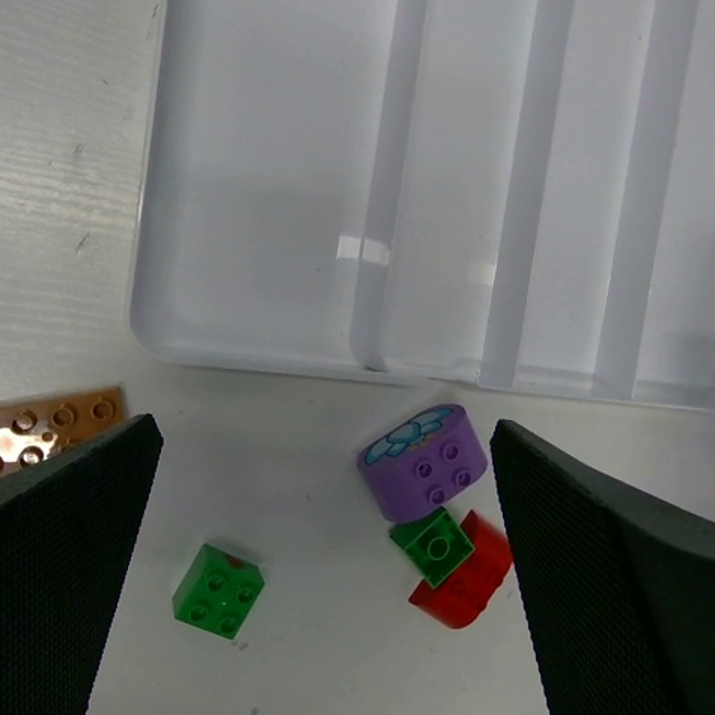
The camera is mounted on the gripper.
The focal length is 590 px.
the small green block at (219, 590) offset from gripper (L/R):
5 cm to the left.
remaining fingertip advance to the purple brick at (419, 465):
6 cm.
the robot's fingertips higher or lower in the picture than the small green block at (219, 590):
Higher.
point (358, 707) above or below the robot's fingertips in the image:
Below.
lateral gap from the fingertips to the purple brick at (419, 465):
4 cm to the right.
